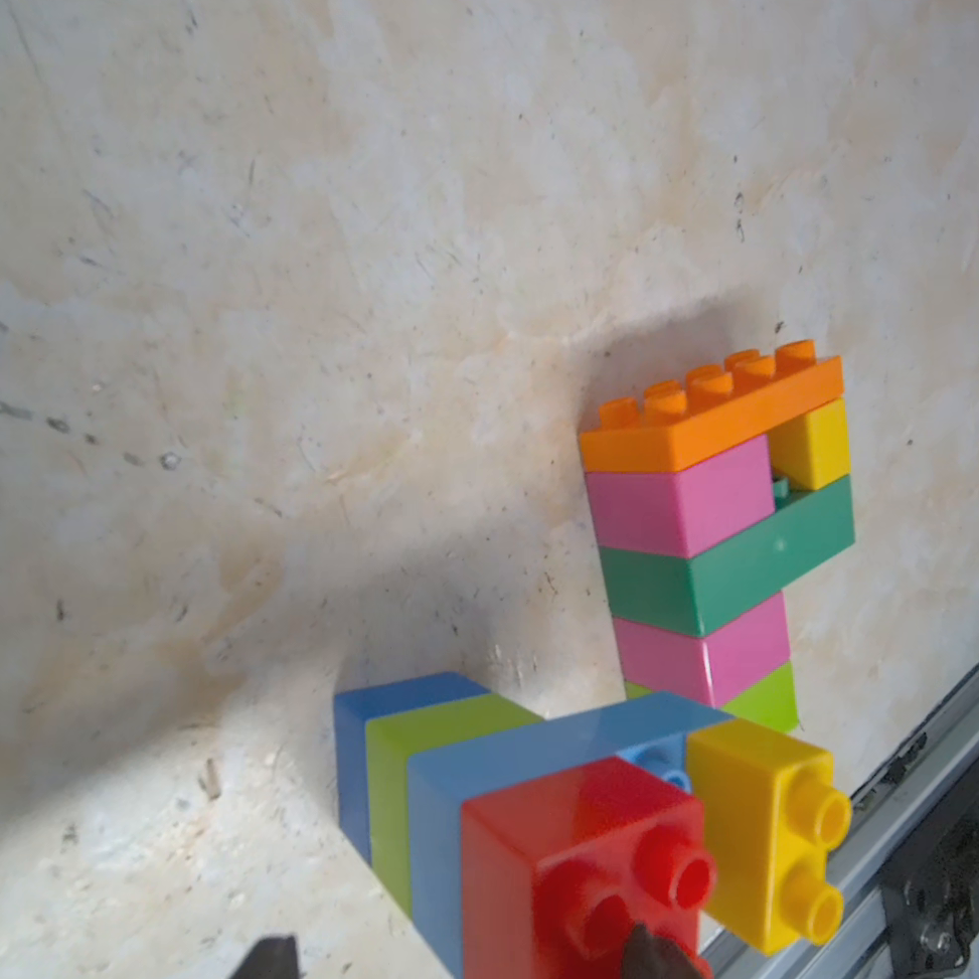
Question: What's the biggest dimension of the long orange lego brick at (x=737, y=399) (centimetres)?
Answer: roughly 6.6 centimeters

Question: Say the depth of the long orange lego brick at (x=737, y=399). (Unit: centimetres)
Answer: roughly 15.0 centimeters

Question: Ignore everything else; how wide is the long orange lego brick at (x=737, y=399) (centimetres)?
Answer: roughly 1.9 centimeters

